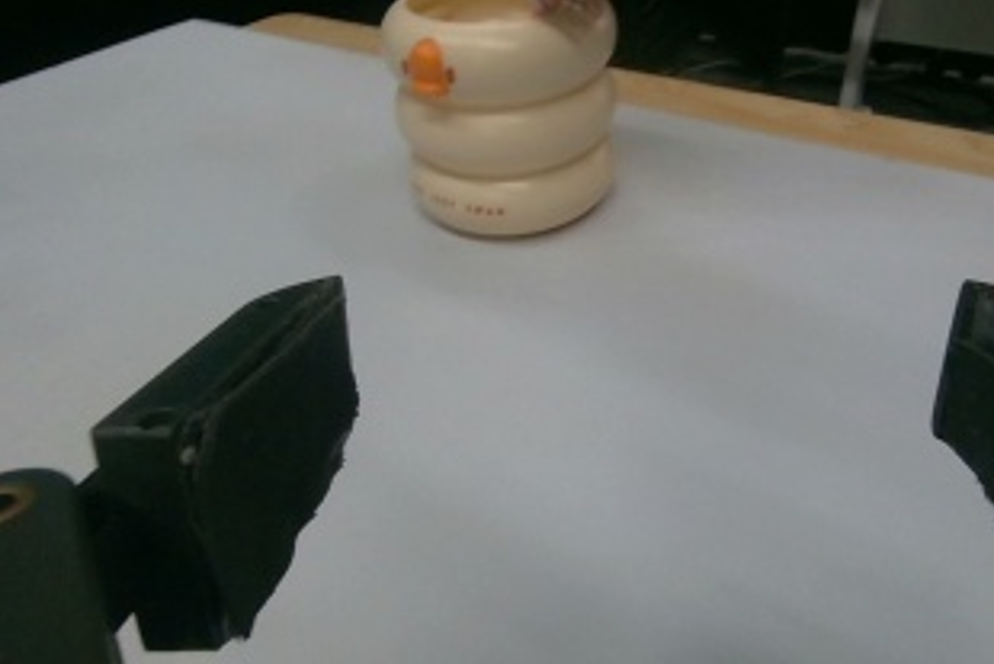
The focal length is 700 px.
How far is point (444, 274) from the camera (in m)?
0.307
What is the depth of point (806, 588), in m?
0.187
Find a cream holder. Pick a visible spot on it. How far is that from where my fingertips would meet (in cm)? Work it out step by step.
Where the fingertips would meet: at (627, 318), depth ≈ 11.2 cm
Cream holder: at (505, 104), depth ≈ 28.2 cm
Forward = object depth - fingertip depth = 28.2 - 11.2 = 17.0 cm
Right of the fingertips ≈ -3.6 cm
Down from the fingertips ≈ -7.7 cm
Straight-line distance = √(forward² + right² + down²) = √(17.0² + (-3.6)² + (-7.7)²) = 19.0 cm
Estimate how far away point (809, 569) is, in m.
0.191
